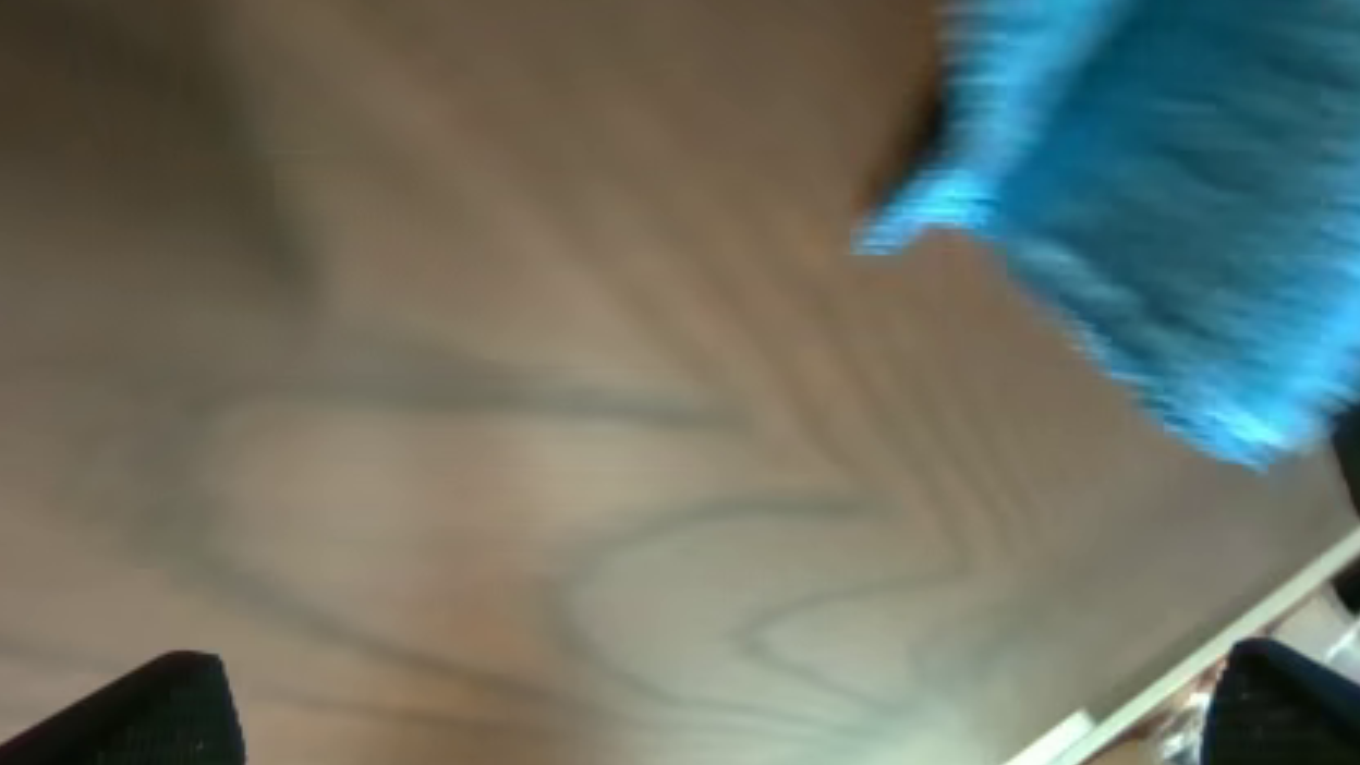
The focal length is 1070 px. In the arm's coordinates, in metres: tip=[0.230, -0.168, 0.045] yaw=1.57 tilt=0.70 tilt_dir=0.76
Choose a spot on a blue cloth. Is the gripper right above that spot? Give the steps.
Blue cloth: at (1342, 4)
Where the gripper would land: (449, 266)
Error right in the picture ≈ 0.093 m
Error up in the picture ≈ 0.025 m
Picture right, in the arm's axes = (cos(yaw), sin(yaw)) = (cos(1.57), sin(1.57)) = (0.001, 1.000)
Picture up, in the arm's axes = (-sin(yaw), cos(yaw)) = (-1.000, 0.001)
Move = error right · picture right + error up · picture up = 0.093 · (0.001, 1.000) + 0.025 · (-1.000, 0.001) = (-0.025, 0.093) m
New position = tip + move = (0.230, -0.168) + (-0.025, 0.093) = (0.205, -0.075) m
Length of the move = √((-0.025)² + 0.093²) = 0.096 m
Lined up (within 0.02 m)? 0.096 ≥ 0.02, so no
